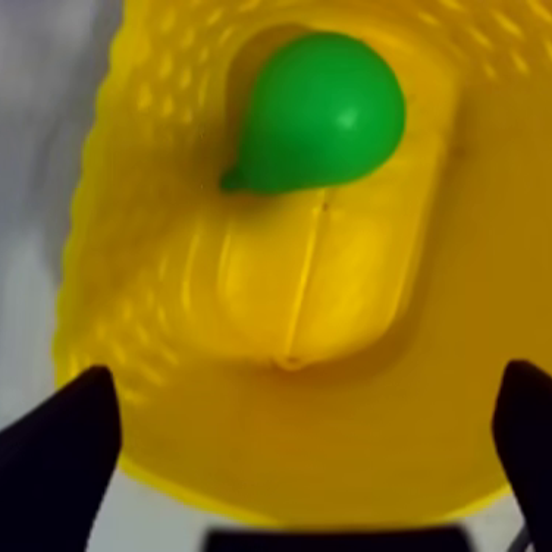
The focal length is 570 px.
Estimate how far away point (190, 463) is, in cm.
20.2
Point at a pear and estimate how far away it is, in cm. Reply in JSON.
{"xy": [322, 115], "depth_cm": 21.0}
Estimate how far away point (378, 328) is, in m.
0.303
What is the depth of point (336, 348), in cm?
30.1
